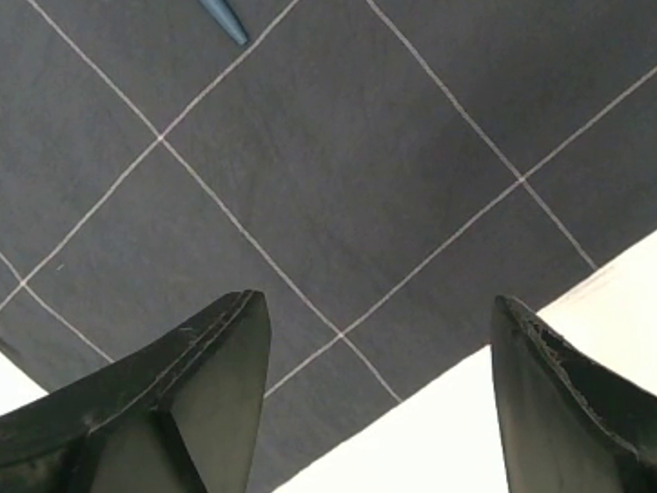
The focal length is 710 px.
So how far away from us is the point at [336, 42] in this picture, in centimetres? Roughly 23.5 cm
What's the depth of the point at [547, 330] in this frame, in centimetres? Roughly 11.5 cm
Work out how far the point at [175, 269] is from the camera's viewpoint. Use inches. Roughly 10.8 in
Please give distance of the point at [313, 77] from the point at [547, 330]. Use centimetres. Roughly 15.0 cm
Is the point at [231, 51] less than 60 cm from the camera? Yep
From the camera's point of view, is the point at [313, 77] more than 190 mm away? Yep
